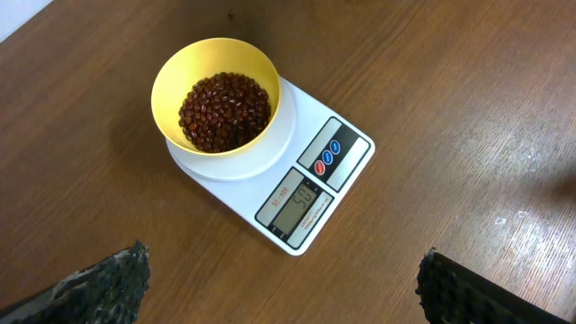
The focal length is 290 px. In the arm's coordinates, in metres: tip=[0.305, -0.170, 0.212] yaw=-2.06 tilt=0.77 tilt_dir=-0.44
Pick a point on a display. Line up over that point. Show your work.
Display: pixel (302, 198)
Where the gripper would land: (297, 259)
Offset right in the picture ≈ 0.006 m
Offset up in the picture ≈ 0.061 m
Picture right, in the arm's axes = (cos(yaw), sin(yaw)) = (cos(-2.06), sin(-2.06)) = (-0.470, -0.883)
Picture up, in the arm's axes = (-sin(yaw), cos(yaw)) = (0.883, -0.470)
Move = offset right × picture right + offset up × picture up = 0.006 × (-0.470, -0.883) + 0.061 × (0.883, -0.470) = (0.051, -0.034) m
New position = tip + move = (0.305, -0.170) + (0.051, -0.034) = (0.356, -0.204) m
Distance to move = √(0.051² + (-0.034)²) = 0.061 m
Already lined up (within 0.02 m)? 0.061 ≥ 0.02, so no
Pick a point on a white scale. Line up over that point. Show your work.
White scale: pixel (283, 183)
Where the gripper would land: (297, 259)
Offset right in the picture ≈ -0.014 m
Offset up in the picture ≈ 0.076 m
Picture right, in the arm's axes = (cos(yaw), sin(yaw)) = (cos(-2.06), sin(-2.06)) = (-0.470, -0.883)
Picture up, in the arm's axes = (-sin(yaw), cos(yaw)) = (0.883, -0.470)
Move = offset right × picture right + offset up × picture up = -0.014 × (-0.470, -0.883) + 0.076 × (0.883, -0.470) = (0.074, -0.023) m
New position = tip + move = (0.305, -0.170) + (0.074, -0.023) = (0.379, -0.193) m
Distance to move = √(0.074² + (-0.023)²) = 0.077 m
Already lined up (within 0.02 m)? 0.077 ≥ 0.02, so no
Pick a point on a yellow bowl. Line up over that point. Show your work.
Yellow bowl: pixel (217, 55)
Where the gripper would land: (297, 259)
Offset right in the picture ≈ -0.081 m
Offset up in the picture ≈ 0.197 m
Picture right, in the arm's axes = (cos(yaw), sin(yaw)) = (cos(-2.06), sin(-2.06)) = (-0.470, -0.883)
Picture up, in the arm's axes = (-sin(yaw), cos(yaw)) = (0.883, -0.470)
Move = offset right × picture right + offset up × picture up = -0.081 × (-0.470, -0.883) + 0.197 × (0.883, -0.470) = (0.212, -0.021) m
New position = tip + move = (0.305, -0.170) + (0.212, -0.021) = (0.517, -0.191) m
Distance to move = √(0.212² + (-0.021)²) = 0.213 m
Already lined up (within 0.02 m)? 0.213 ≥ 0.02, so no
